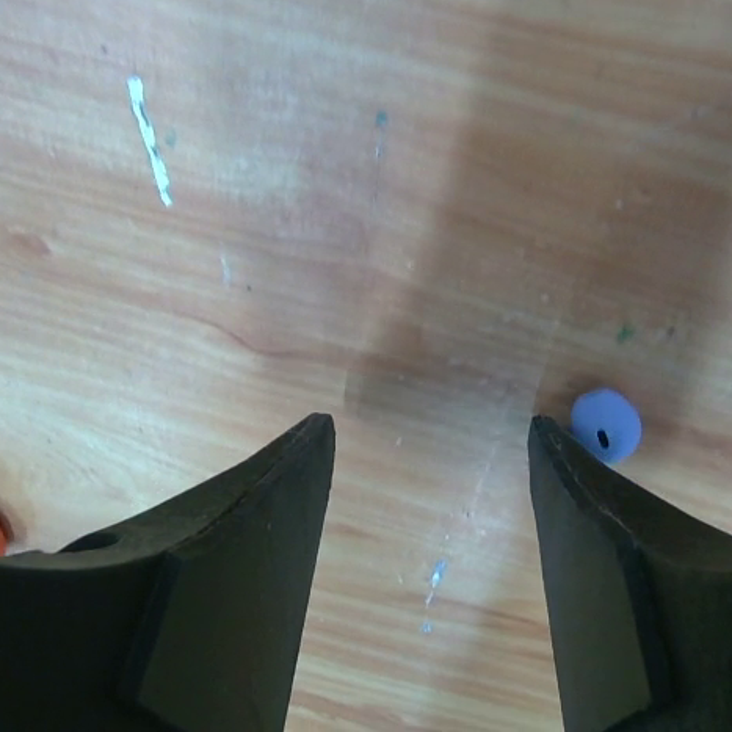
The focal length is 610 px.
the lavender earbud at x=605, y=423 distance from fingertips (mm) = 42
